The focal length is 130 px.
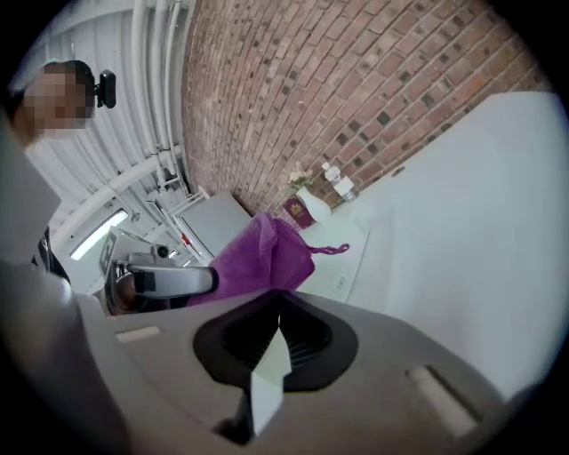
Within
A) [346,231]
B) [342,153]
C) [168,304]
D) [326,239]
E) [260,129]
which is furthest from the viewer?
[260,129]

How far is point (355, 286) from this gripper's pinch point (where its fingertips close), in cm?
16.3

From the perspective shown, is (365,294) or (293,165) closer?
(365,294)

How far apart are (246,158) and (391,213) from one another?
0.960m

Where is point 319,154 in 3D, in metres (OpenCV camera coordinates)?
(0.195, -0.340, 0.602)

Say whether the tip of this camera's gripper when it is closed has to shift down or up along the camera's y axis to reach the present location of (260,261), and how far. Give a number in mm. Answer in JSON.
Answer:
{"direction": "up", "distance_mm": 20}

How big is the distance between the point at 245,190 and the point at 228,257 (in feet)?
3.784

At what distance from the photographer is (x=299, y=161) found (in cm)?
69.6

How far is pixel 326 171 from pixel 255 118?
1.721 ft

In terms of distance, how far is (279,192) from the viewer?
937 mm

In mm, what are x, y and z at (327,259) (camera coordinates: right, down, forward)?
(127, 96, 340)

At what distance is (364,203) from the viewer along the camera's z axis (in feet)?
1.434

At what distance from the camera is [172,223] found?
1384mm

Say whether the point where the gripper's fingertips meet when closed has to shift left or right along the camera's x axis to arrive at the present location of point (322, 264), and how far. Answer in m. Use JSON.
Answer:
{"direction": "right", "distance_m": 0.119}

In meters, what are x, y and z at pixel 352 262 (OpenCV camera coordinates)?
(0.147, 0.080, 0.246)

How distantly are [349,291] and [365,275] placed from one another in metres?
0.037

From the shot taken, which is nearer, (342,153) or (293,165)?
(342,153)

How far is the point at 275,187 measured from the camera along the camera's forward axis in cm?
93.5

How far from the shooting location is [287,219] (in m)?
1.062

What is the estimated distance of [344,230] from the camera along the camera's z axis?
0.396 m

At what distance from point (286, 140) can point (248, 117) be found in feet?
1.023

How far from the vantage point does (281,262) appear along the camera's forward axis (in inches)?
4.43

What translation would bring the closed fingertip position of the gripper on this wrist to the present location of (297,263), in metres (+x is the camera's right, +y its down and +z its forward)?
(0.022, -0.018, 0.007)

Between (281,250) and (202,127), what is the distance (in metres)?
1.494

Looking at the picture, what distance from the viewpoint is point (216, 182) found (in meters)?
1.474

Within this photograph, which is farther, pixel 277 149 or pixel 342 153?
pixel 277 149

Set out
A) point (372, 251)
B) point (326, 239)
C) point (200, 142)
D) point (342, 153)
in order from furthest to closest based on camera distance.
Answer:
point (200, 142) > point (342, 153) > point (326, 239) > point (372, 251)
